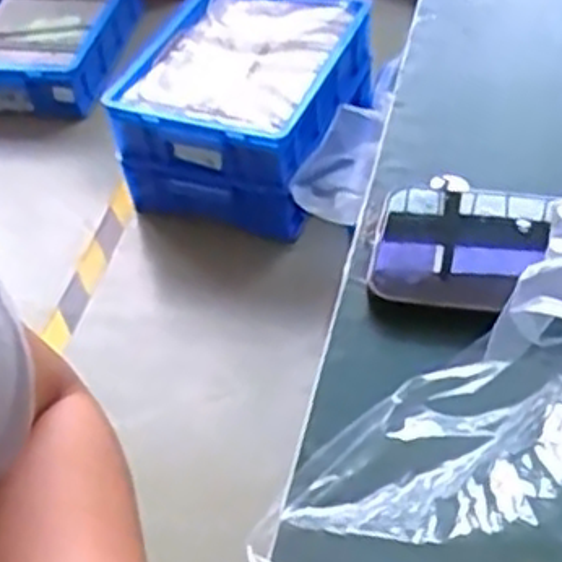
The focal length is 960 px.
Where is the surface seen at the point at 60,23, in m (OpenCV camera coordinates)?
(-0.443, -0.519, 2.040)

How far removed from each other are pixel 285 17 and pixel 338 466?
143.6 cm

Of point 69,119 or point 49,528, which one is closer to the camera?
point 49,528

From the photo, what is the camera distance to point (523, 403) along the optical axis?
0.340 metres

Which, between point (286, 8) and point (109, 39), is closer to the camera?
point (286, 8)

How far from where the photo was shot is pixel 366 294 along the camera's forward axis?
0.417 m

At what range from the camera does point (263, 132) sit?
4.764ft

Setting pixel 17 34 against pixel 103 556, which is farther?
pixel 17 34

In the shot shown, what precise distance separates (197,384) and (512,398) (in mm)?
1109

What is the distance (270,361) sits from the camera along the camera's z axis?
1407mm

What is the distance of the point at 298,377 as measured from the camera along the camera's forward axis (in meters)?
1.360

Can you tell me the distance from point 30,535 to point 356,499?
0.364 ft

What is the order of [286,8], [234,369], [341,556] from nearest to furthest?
[341,556] → [234,369] → [286,8]

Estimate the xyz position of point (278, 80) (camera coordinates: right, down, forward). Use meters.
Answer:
(-0.002, -0.324, 1.595)

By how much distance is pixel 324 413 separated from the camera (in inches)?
14.81

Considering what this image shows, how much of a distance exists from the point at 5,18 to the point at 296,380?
113.6 cm

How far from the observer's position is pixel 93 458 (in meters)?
0.378

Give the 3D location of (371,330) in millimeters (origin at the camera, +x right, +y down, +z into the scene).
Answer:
(39, 21, 409)

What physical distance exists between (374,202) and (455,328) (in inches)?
3.89

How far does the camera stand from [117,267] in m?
1.616

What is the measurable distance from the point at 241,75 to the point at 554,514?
4.630ft

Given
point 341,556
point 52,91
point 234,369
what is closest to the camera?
point 341,556

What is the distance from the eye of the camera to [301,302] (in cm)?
150.5
